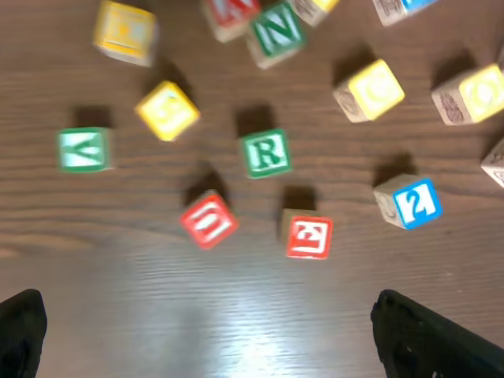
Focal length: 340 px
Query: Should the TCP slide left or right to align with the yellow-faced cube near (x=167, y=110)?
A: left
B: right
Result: A
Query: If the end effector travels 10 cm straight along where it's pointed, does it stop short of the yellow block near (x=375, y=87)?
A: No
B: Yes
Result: B
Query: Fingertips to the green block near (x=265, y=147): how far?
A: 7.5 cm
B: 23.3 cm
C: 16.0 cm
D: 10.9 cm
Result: C
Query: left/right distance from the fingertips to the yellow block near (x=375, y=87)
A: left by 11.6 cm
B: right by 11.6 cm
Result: B
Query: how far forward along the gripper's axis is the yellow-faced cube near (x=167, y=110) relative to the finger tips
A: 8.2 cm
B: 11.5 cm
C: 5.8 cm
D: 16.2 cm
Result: D
